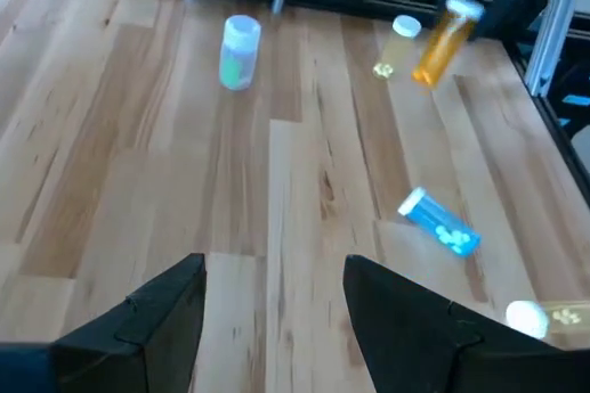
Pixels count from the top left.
If a cloth were dragged sideways across the view toward the right, which would be the final one it met, the yellowish bottle at column 407, row 26 or the pale blue bottle at column 242, row 29?
the yellowish bottle
To push the pale blue bottle at column 242, row 29 toward the yellowish bottle at column 407, row 26, which side of the pale blue bottle at column 242, row 29 does my hand go on, right or left, from the camera's view?
left
